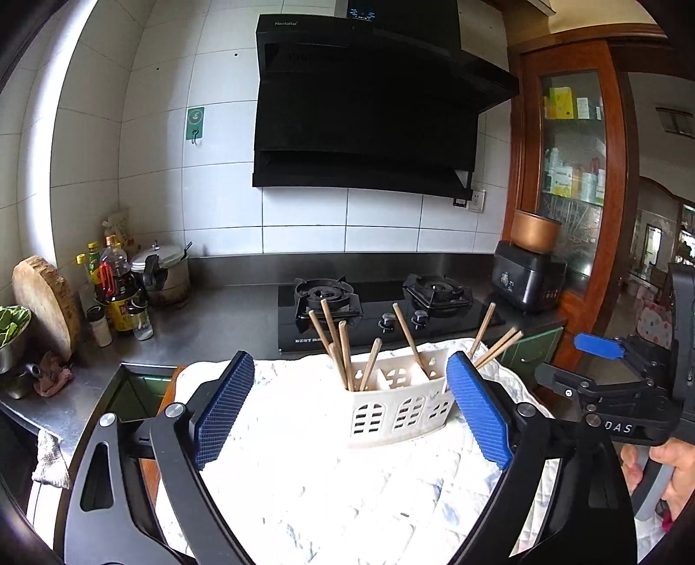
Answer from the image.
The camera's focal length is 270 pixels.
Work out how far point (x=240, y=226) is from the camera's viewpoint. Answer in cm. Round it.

That's 96 centimetres.

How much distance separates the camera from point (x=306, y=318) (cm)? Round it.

Its depth is about 79 centimetres.

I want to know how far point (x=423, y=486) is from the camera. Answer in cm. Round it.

That's 30 centimetres.

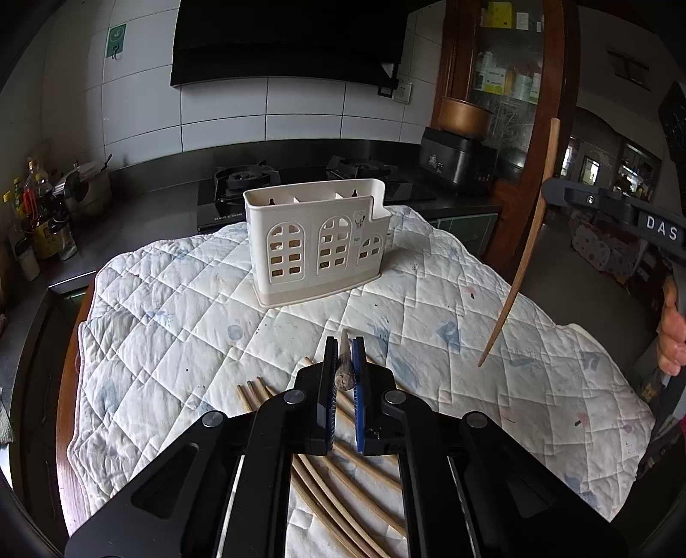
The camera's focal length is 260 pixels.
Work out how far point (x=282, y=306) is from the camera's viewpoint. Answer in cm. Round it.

That's 35 centimetres.

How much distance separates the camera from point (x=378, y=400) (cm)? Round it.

Its depth is about 8 centimetres.

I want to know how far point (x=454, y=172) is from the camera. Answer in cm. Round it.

That's 89 centimetres.

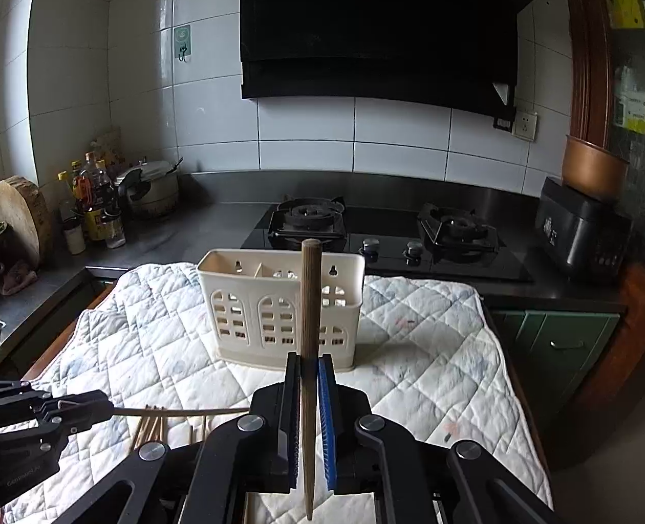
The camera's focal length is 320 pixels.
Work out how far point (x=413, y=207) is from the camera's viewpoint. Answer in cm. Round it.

That's 108 centimetres.

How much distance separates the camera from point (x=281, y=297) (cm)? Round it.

Its depth is about 35 centimetres.

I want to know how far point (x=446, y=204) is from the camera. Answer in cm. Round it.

That's 106 centimetres.

